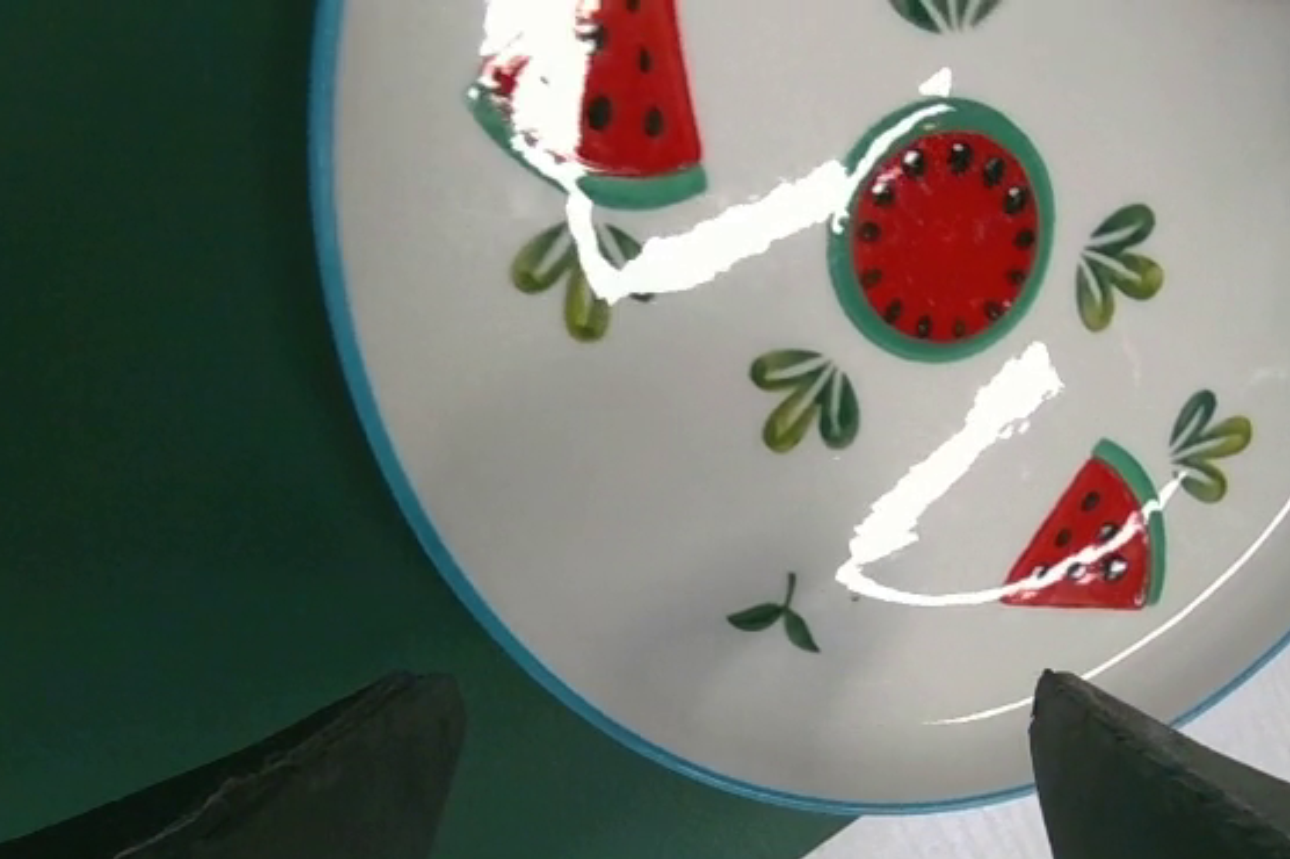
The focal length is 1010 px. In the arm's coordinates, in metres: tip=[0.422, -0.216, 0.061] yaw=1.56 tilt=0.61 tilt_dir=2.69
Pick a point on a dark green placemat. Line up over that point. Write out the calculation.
Dark green placemat: at (93, 567)
Where the gripper would land: (693, 620)
Error right in the image ≈ -0.094 m
Error up in the image ≈ 0.014 m
Image right, in the arm's axes = (cos(yaw), sin(yaw)) = (cos(1.56), sin(1.56)) = (0.011, 1.000)
Image up, in the arm's axes = (-sin(yaw), cos(yaw)) = (-1.000, 0.011)
Move = error right × image right + error up × image up = -0.094 × (0.011, 1.000) + 0.014 × (-1.000, 0.011) = (-0.015, -0.094) m
Goal = tip + move = (0.422, -0.216) + (-0.015, -0.094) = (0.407, -0.310) m
Length of the move = √((-0.015)² + (-0.094)²) = 0.095 m
Lined up already (within 0.02 m)? 0.095 ≥ 0.02, so no
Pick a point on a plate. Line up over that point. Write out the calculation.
Plate: at (915, 326)
Where the gripper would land: (693, 620)
Error right in the image ≈ 0.040 m
Error up in the image ≈ 0.048 m
Image right, in the arm's axes = (cos(yaw), sin(yaw)) = (cos(1.56), sin(1.56)) = (0.011, 1.000)
Image up, in the arm's axes = (-sin(yaw), cos(yaw)) = (-1.000, 0.011)
Move = error right × image right + error up × image up = 0.040 × (0.011, 1.000) + 0.048 × (-1.000, 0.011) = (-0.048, 0.041) m
Goal = tip + move = (0.422, -0.216) + (-0.048, 0.041) = (0.374, -0.175) m
Length of the move = √((-0.048)² + 0.041²) = 0.063 m
Lined up already (within 0.02 m)? 0.063 ≥ 0.02, so no
